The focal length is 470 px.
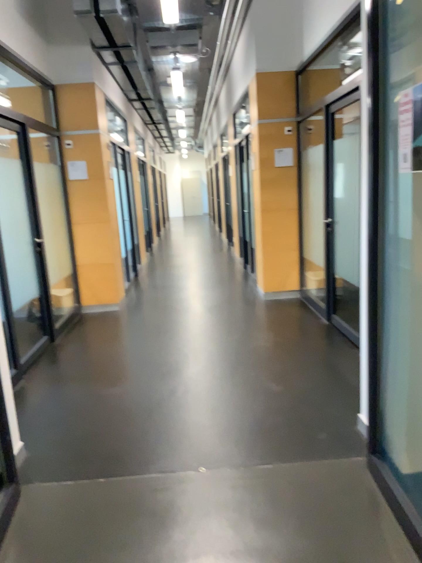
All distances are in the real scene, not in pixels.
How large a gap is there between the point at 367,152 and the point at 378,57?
0.40 m

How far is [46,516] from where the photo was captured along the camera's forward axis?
212 centimetres

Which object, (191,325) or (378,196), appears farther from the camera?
(191,325)

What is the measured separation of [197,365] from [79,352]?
1203 millimetres

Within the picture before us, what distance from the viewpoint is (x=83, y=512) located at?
7.00ft

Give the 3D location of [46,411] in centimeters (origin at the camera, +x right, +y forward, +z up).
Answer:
(-110, 314, -87)

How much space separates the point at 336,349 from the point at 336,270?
0.79m

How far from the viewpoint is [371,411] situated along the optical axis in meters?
2.38

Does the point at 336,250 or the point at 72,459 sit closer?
the point at 72,459

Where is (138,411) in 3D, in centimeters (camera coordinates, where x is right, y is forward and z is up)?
(-48, 306, -85)

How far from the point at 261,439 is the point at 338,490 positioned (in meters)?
0.56

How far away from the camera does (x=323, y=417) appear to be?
284 centimetres

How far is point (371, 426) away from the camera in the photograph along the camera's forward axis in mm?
2381

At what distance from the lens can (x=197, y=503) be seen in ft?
7.04

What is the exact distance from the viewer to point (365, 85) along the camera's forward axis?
218cm

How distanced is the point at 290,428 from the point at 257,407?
13.3 inches

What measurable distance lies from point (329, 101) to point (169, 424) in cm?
295

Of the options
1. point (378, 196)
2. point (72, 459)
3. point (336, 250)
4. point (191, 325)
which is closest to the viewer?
point (378, 196)

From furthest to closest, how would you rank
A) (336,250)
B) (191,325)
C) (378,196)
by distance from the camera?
(191,325) > (336,250) > (378,196)

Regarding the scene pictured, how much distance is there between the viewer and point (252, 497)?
2.17 m

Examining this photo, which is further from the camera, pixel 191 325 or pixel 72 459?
pixel 191 325

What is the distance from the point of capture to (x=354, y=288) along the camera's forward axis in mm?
3951

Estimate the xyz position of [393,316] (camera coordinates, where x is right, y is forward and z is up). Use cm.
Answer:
(83, 215, -17)
